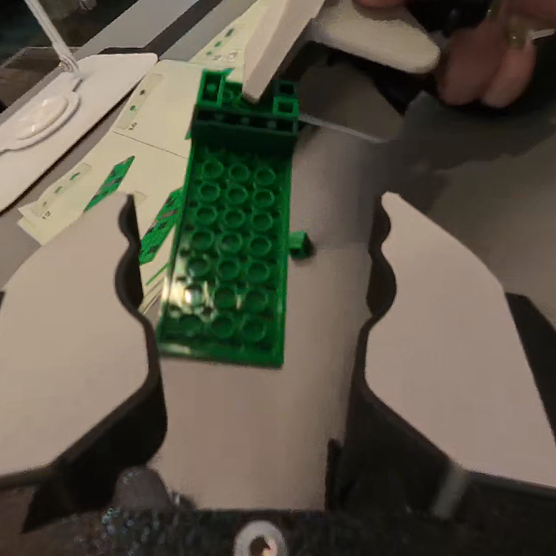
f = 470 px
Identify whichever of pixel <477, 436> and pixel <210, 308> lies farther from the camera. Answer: That would be pixel <210, 308>.
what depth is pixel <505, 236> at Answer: Estimated at 19 cm.
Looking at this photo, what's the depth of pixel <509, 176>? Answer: About 20 cm from the camera.
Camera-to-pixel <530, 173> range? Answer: 20 cm, roughly.
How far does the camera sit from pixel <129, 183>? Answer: That's 31 cm.
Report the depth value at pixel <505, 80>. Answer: Pixel <505, 80> sits about 20 cm away.
